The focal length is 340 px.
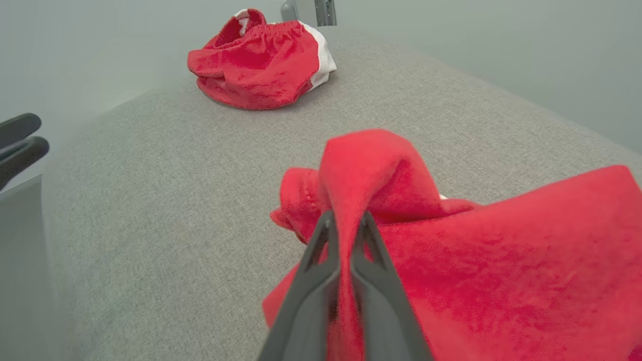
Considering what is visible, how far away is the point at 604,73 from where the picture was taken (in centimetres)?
53.3

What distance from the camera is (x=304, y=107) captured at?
38.7cm

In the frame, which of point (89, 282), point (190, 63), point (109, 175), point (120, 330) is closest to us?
point (120, 330)

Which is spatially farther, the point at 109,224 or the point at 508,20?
the point at 508,20

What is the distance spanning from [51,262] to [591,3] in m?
0.774

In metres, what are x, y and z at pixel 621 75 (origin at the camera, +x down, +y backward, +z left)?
(-0.166, -0.514, -0.474)

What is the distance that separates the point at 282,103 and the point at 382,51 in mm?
191

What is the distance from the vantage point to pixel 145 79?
0.884m

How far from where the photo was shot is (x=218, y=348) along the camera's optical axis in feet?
0.728

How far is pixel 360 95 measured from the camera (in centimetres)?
39.0

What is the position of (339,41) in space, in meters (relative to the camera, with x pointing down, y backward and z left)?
(-0.208, -0.520, -0.028)

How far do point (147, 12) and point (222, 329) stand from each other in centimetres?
83.4

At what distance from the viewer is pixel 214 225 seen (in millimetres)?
292

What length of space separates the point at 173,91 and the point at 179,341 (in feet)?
1.169

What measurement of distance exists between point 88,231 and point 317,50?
11.77 inches

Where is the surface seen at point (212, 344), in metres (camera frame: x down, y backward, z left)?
(0.109, -0.224, 0.072)

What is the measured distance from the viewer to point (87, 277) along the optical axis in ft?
0.953

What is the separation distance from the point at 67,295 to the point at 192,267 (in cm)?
11.6

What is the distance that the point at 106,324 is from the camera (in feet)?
0.847

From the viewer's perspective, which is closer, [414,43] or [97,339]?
[97,339]

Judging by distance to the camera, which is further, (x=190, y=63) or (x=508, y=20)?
(x=508, y=20)

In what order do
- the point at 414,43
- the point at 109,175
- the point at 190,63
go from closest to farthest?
the point at 109,175 < the point at 190,63 < the point at 414,43

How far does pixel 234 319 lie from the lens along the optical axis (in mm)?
232
